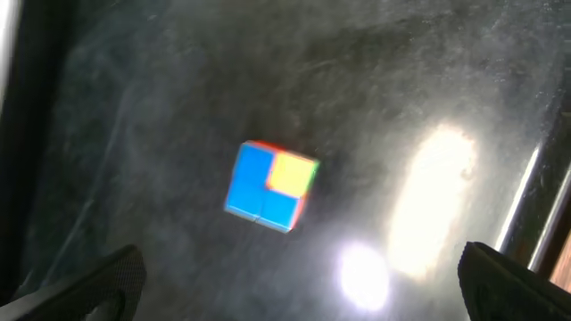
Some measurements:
How far forward, along the gripper's axis, is the multicoloured puzzle cube from the tips of the jaws? A rough figure will do.
0.11 m
sideways offset the multicoloured puzzle cube vs gripper
A rough figure will do.
0.01 m left
